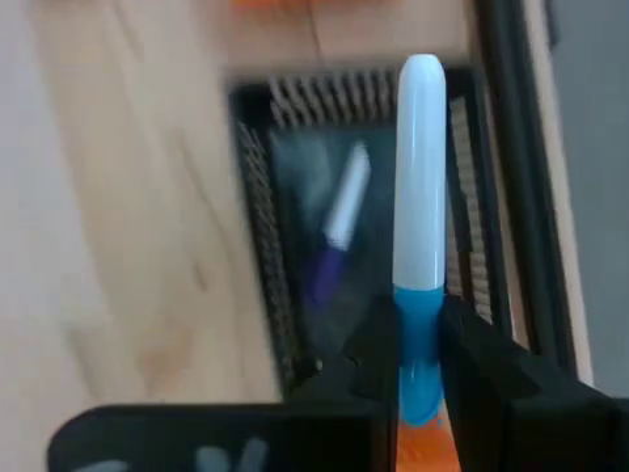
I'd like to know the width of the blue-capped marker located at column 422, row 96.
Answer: About 1.2 cm across.
